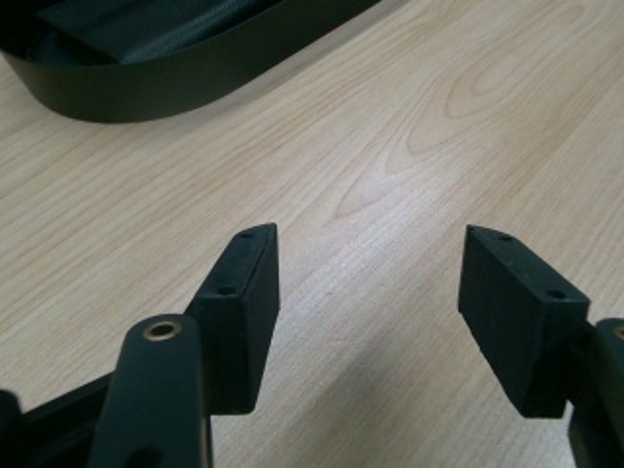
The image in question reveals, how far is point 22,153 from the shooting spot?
0.203 metres

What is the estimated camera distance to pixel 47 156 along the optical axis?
200 millimetres

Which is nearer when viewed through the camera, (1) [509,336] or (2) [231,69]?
(1) [509,336]

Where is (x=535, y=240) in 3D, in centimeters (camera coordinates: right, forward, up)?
(8.2, 15.2, -0.3)

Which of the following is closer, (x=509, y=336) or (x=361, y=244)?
(x=509, y=336)

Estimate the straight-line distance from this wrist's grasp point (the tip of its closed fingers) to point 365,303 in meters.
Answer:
0.036

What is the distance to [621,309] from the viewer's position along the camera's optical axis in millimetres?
134

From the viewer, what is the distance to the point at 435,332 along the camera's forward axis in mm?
136

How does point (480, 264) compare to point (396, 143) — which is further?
point (396, 143)

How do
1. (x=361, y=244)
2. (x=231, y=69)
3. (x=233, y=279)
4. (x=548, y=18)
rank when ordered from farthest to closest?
(x=548, y=18)
(x=231, y=69)
(x=361, y=244)
(x=233, y=279)

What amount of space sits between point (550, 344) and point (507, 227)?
0.312 ft

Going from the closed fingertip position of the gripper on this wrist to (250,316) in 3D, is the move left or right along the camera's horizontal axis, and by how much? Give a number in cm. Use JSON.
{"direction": "left", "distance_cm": 2.5}

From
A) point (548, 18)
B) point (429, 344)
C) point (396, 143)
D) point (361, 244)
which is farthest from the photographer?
point (548, 18)

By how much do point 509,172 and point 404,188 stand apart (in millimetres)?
44

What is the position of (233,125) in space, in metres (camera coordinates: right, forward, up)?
(-0.037, 0.202, 0.051)

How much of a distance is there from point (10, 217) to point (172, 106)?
3.30 inches

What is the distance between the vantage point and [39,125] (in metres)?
0.214

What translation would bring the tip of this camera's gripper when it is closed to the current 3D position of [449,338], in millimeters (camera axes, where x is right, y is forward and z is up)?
(30, 22, -26)

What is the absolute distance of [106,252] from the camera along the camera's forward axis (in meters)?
0.166

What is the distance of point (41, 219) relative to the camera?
17.9 cm

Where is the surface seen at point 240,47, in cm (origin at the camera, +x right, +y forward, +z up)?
(-3.4, 20.3, 8.9)

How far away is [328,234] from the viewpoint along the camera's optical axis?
0.531 ft

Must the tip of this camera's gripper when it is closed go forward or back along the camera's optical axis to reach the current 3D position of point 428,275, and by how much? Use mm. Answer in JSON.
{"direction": "forward", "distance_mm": 35}

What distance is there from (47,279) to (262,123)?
0.360 feet

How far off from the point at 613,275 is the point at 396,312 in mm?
76

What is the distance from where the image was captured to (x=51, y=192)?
187mm

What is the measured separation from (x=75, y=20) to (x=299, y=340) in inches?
8.47
